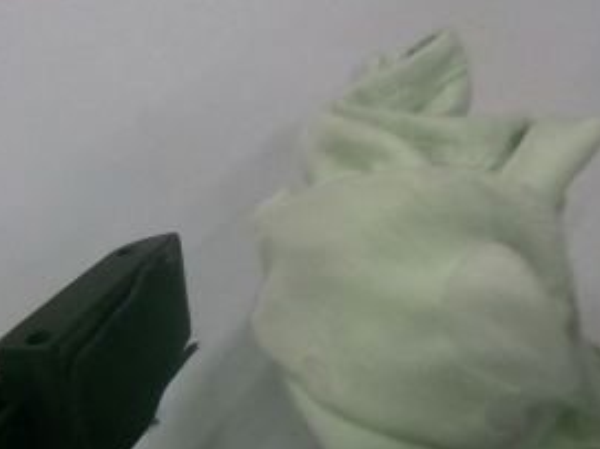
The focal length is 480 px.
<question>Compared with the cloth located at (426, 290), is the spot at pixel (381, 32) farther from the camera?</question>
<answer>yes</answer>
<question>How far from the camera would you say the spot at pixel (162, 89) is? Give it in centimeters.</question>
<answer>Looks like 17.0 cm.</answer>
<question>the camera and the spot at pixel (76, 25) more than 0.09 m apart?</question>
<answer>yes</answer>
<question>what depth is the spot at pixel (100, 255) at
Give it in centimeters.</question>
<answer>I'd estimate 13.5 cm.</answer>
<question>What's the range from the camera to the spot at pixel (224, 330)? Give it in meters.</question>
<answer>Depth: 0.122 m.</answer>
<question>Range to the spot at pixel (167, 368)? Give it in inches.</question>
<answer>It's roughly 3.4 in from the lens.</answer>
